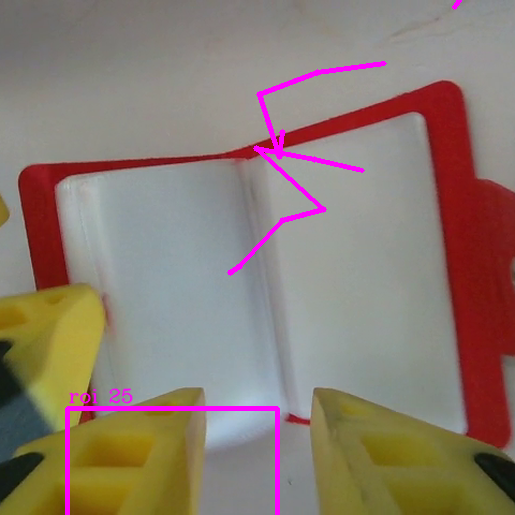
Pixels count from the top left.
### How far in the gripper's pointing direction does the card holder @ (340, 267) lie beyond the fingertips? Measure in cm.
6.0

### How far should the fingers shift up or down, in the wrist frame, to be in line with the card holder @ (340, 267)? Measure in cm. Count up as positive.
0.4

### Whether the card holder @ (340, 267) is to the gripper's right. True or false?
True.

